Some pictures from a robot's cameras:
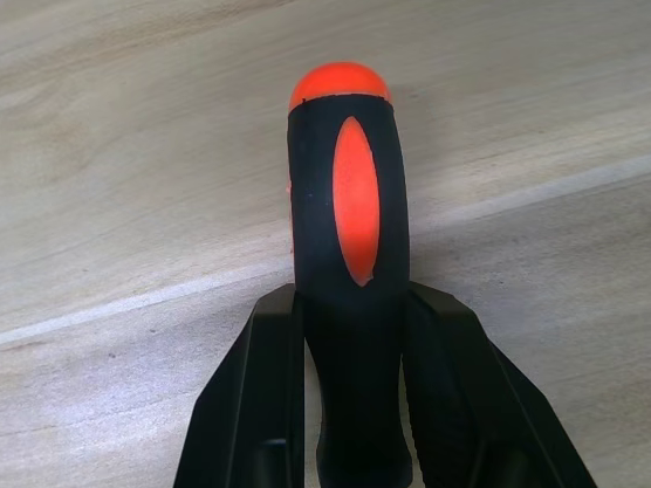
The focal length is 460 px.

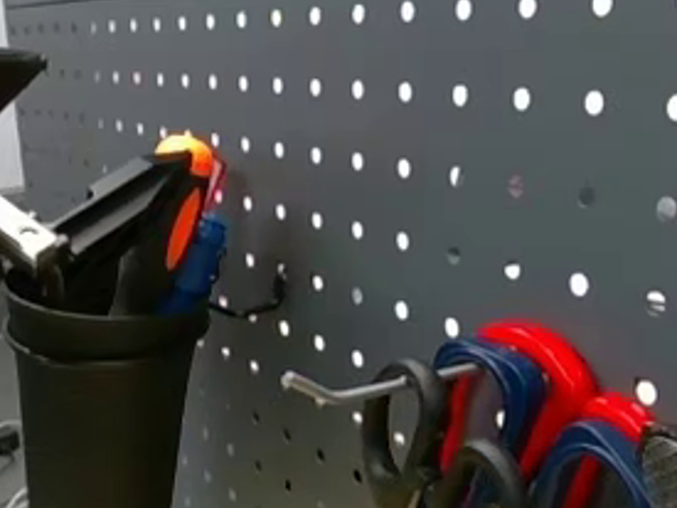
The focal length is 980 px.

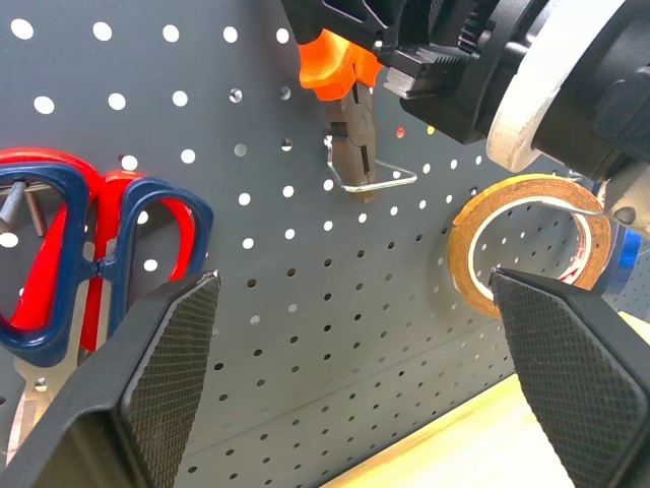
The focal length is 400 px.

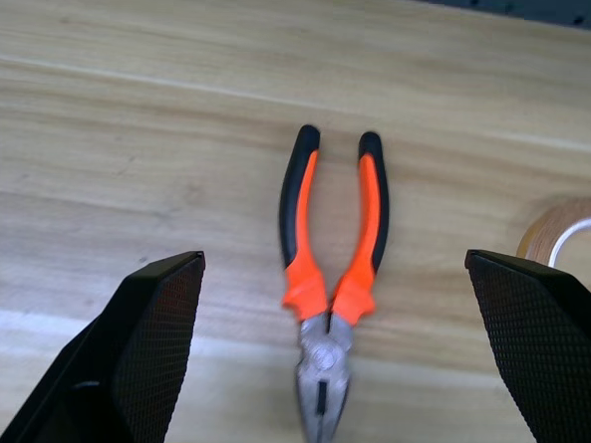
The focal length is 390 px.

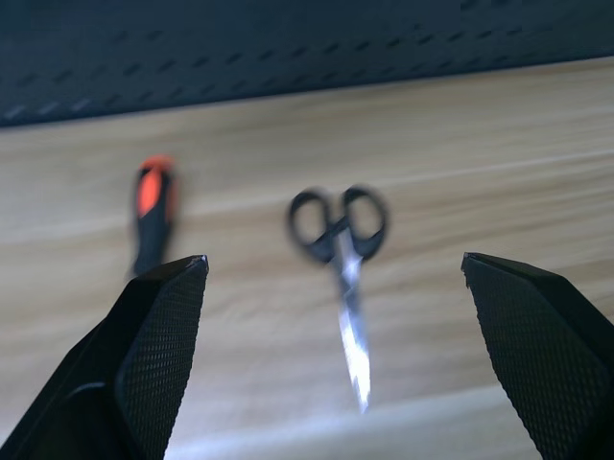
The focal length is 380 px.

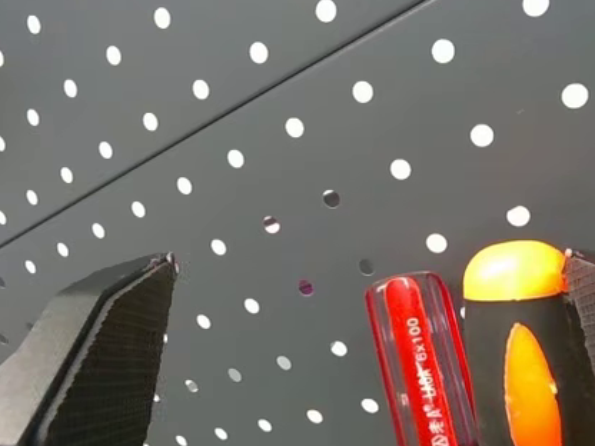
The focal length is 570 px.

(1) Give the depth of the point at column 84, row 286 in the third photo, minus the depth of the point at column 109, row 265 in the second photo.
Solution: -7.4 in.
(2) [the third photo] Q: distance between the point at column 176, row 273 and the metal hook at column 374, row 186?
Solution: 4.1 in.
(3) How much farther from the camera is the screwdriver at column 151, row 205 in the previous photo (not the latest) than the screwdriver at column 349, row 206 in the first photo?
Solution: 6.3 in.
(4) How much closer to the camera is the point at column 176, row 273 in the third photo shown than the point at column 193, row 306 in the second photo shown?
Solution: 6.8 in.
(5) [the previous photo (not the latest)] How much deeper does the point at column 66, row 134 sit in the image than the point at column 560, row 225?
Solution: 1.6 in.
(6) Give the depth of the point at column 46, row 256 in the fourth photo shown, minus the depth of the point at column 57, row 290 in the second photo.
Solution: -5.2 in.
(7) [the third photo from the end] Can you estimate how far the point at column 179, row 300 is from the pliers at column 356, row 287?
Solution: 4.7 in.
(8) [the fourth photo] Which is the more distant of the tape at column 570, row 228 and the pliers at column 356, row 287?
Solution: The tape.
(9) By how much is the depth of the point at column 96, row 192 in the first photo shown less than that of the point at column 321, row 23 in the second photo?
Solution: 8.1 in.
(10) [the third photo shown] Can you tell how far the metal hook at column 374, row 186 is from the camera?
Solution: 8.1 in.
